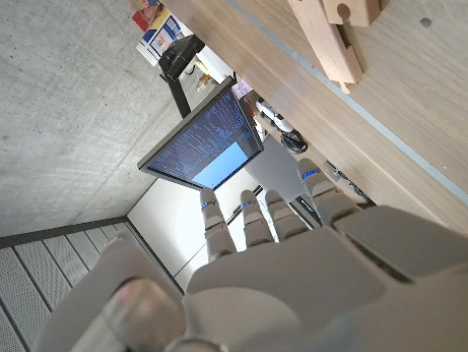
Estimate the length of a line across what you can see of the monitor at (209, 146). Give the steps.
Actual size ≈ 36.5 cm
Edges: (173, 181), (247, 110)
Size in the image = sqrt((247 - 173)^2 + (181 - 110)^2) = 103 px
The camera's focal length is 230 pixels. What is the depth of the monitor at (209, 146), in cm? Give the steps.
Distance = focal length * actual size / size in the image = 230 * 36.5 / 103 = 81.5 cm
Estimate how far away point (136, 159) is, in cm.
199.5
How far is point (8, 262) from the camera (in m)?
1.364
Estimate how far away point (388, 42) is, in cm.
18.1
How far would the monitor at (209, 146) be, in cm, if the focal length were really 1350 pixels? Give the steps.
Distance = focal length * actual size / size in the image = 1350 * 36.5 / 103 = 478.4 cm
